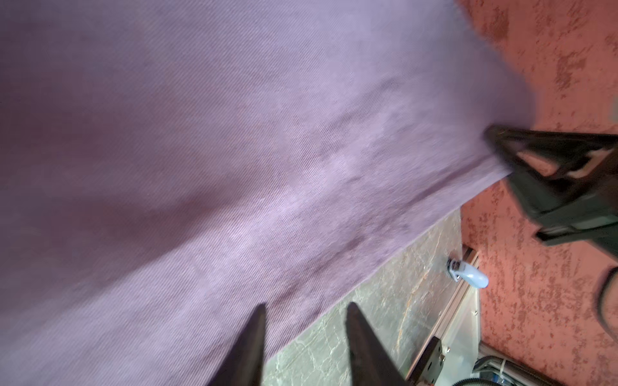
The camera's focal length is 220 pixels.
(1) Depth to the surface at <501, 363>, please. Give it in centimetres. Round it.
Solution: 52
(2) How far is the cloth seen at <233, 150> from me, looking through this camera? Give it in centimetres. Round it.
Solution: 13
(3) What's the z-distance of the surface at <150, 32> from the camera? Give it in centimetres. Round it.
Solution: 10
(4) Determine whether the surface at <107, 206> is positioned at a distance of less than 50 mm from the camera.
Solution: No
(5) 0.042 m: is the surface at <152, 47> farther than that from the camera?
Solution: Yes
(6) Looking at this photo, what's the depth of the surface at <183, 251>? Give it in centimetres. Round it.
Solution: 12
